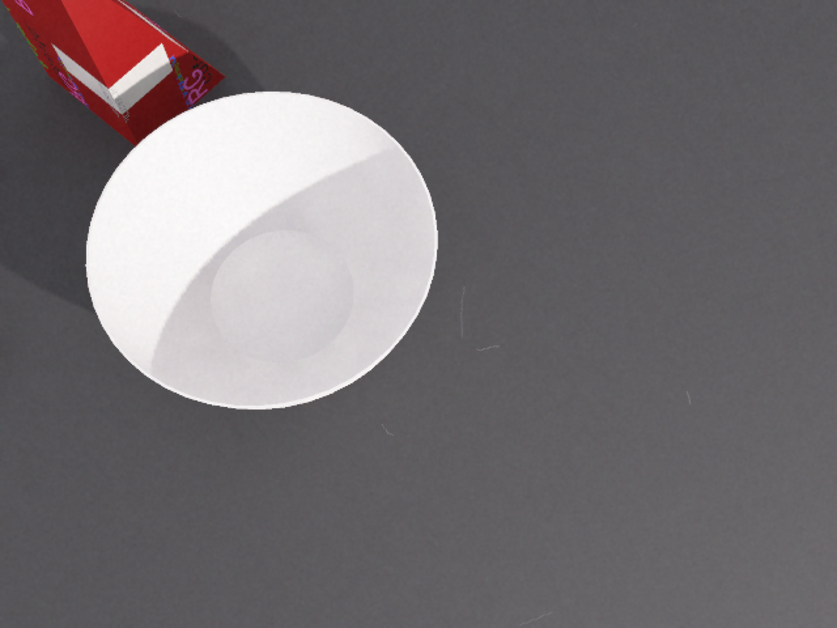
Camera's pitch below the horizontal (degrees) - 69°
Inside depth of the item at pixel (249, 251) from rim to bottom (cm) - 6.2 centimeters
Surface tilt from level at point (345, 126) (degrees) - 71°
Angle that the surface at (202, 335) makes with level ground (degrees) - 49°
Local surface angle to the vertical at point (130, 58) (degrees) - 0°
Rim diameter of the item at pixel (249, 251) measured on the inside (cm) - 14.8 centimeters
